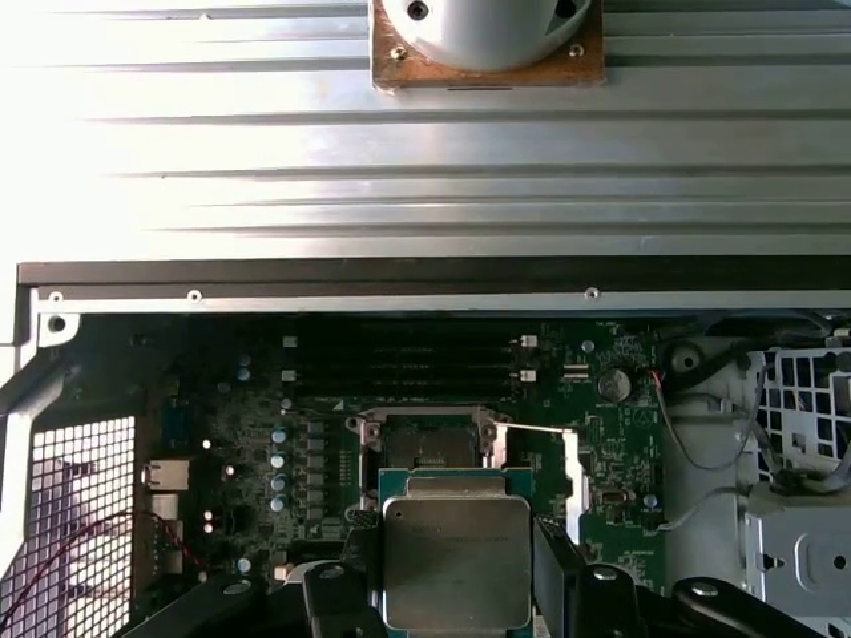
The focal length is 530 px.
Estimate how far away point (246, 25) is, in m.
0.370
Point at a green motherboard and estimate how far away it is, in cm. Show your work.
Pixel: (267, 406)
Opposite edges: (162, 444), (662, 456)
Span in the image = sqrt((662 - 162)^2 + (456 - 444)^2) = 500 px
Actual span: about 30.5 cm
Depth = focal length * actual span / span in the image = 530 * 30.5 / 500 = 32.3 cm
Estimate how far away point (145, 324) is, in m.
0.253
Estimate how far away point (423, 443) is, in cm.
32.2
